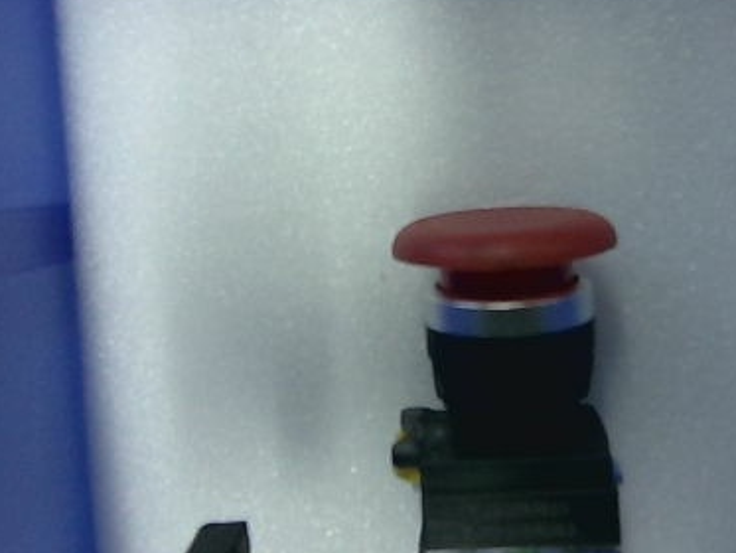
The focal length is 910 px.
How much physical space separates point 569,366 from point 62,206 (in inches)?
4.08

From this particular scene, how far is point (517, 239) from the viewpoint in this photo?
0.475 feet

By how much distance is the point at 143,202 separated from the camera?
188mm

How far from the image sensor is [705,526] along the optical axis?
18.2cm

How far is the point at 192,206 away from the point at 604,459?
0.093 meters

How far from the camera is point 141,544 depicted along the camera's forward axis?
197 mm

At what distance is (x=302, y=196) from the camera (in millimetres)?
185

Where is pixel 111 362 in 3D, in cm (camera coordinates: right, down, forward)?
(-5.1, 1.7, 19.3)

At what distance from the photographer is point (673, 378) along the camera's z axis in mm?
180

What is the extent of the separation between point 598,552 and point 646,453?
0.115ft

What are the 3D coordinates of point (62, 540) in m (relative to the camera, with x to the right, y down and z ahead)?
(-0.058, 0.050, 0.186)

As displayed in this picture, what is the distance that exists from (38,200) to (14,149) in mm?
11

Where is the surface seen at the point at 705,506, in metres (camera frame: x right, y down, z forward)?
(0.068, 0.046, 0.182)

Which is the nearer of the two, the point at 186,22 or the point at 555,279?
the point at 555,279

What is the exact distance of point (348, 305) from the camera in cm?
18.6

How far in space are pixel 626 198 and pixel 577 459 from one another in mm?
54

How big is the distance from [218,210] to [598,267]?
7.7cm

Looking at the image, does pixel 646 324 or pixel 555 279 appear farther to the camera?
pixel 646 324

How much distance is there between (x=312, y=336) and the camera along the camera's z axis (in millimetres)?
188

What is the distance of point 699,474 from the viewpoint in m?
0.181
